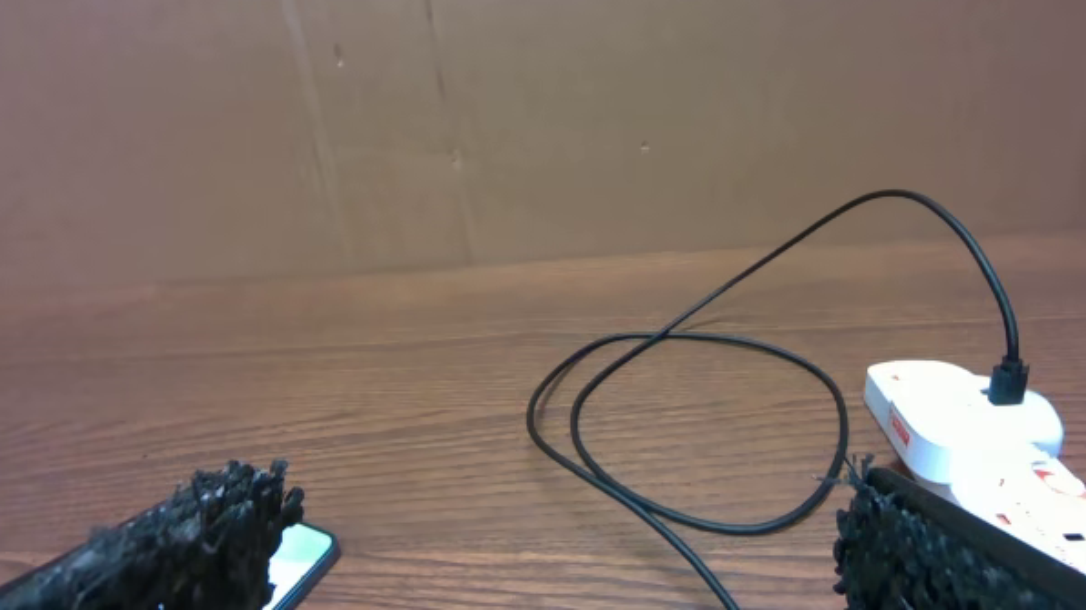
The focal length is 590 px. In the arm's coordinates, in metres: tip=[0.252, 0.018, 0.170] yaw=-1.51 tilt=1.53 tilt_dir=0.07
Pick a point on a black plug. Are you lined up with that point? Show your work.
Black plug: at (1008, 376)
Going straight down, the gripper lands: below the picture
Error right in the picture ≈ 0.193 m
Error up in the picture ≈ 0.158 m
Picture right, in the arm's axes = (cos(yaw), sin(yaw)) = (cos(-1.51), sin(-1.51)) = (0.061, -0.998)
Picture up, in the arm's axes = (-sin(yaw), cos(yaw)) = (0.998, 0.061)
Move = error right × picture right + error up × picture up = 0.193 × (0.061, -0.998) + 0.158 × (0.998, 0.061) = (0.169, -0.183) m
Target = tip + move = (0.252, 0.018) + (0.169, -0.183) = (0.421, -0.165) m
Distance to move = √(0.169² + (-0.183)²) = 0.249 m
Lined up (within 0.02 m)? 0.249 ≥ 0.02, so no
